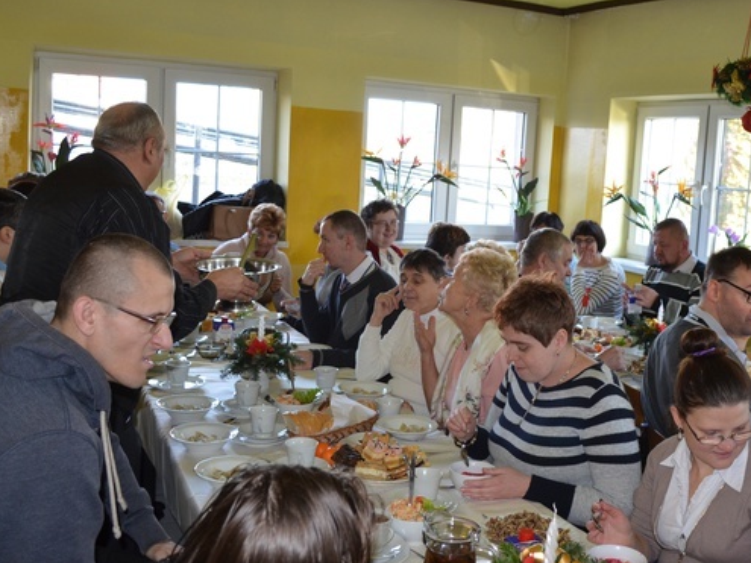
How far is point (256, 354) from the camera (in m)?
3.455
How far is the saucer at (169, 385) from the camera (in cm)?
368.3
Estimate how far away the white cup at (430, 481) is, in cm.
236.1
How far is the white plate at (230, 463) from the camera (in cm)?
264.3
